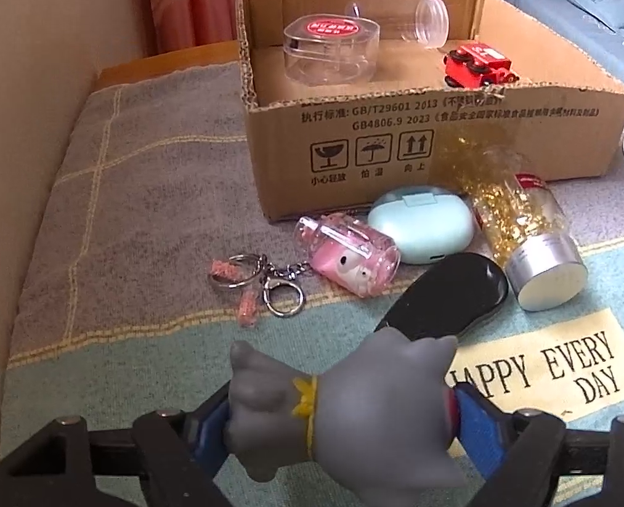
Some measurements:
Query: Would you say the surface at 386,372 or the surface at 621,251 is farther from the camera?
Result: The surface at 621,251
Query: Would you say the surface at 408,362 or the surface at 142,312 is farther from the camera?
Result: The surface at 142,312
Query: Would you say the surface at 559,122 or the surface at 182,453 is farther from the camera?
Result: The surface at 559,122
Query: How far off is the surface at 140,271 from whoever took this picture? Answer in cm. Roughly is fine.
Result: 25 cm
Query: Work out how far the surface at 182,453 is from the surface at 142,312. Answer in cm. Roughly is fine.
Result: 16 cm
